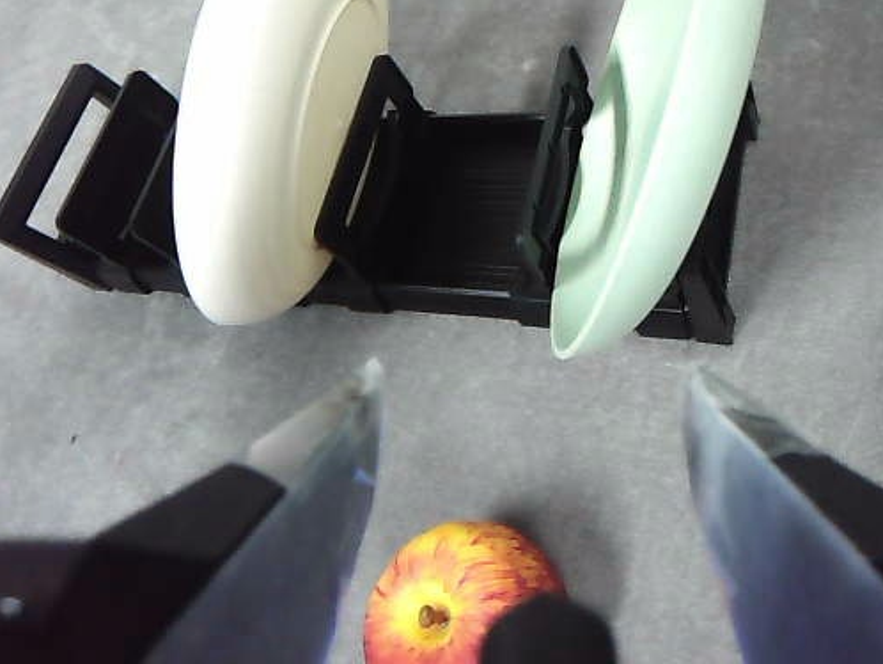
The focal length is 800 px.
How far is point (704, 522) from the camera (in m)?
0.12
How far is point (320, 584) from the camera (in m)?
0.10
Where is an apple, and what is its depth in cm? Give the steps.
Pixel: (460, 593)
Edges: (371, 592), (539, 592)
Span in pixels = 539 - 371 = 168 px
Physical span: about 6.2 cm
Depth = focal length * physical span / span in pixels = 800 * 6.2 / 168 = 29.5 cm
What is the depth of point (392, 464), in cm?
37.8
